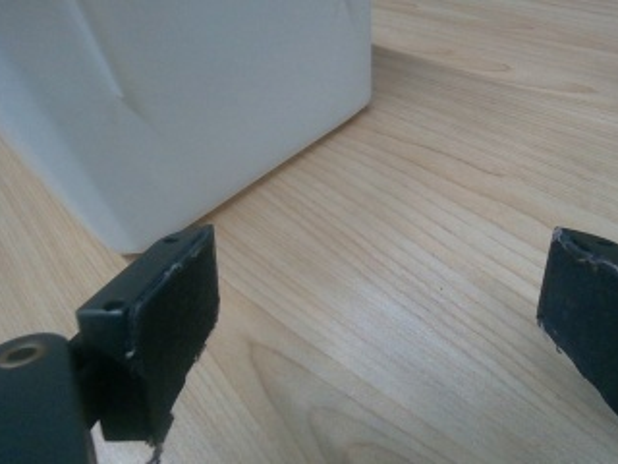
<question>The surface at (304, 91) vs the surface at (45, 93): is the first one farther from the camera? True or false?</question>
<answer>true</answer>
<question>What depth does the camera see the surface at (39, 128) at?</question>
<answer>approx. 12.8 cm</answer>
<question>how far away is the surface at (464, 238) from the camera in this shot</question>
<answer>approx. 16.2 cm</answer>
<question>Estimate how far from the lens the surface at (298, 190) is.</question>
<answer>approx. 19.6 cm</answer>
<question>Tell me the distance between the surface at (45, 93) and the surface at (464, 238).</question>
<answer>approx. 14.7 cm</answer>
